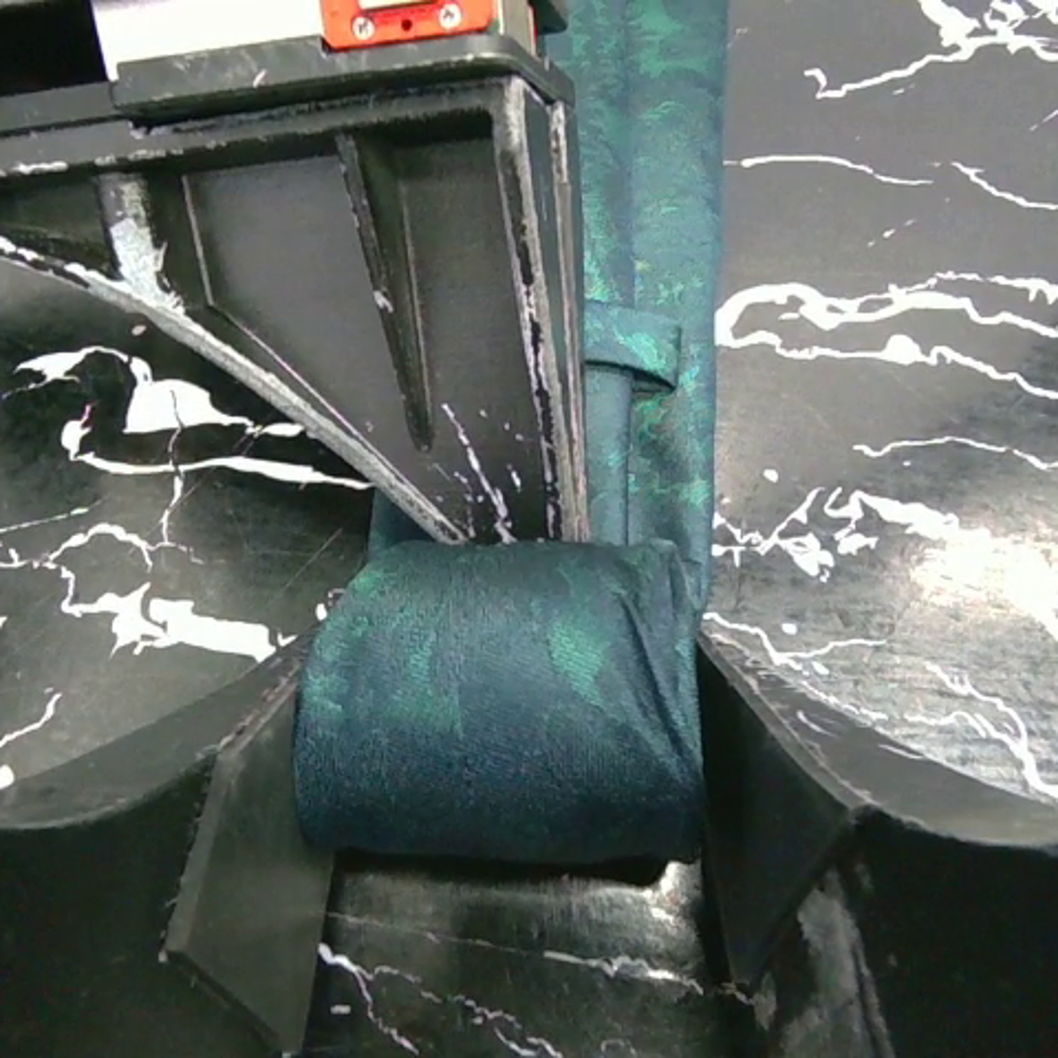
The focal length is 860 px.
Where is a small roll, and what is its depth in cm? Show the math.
Position in the image: (501, 706)
Edges: (300, 704), (695, 704)
Size in the image = 695 - 300 = 395 px
Actual size ≈ 4.9 cm
Distance = focal length × actual size / size in the image = 860 × 4.9 / 395 = 10.7 cm
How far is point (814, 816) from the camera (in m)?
0.079
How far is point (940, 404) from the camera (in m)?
0.176
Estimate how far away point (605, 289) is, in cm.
18.4
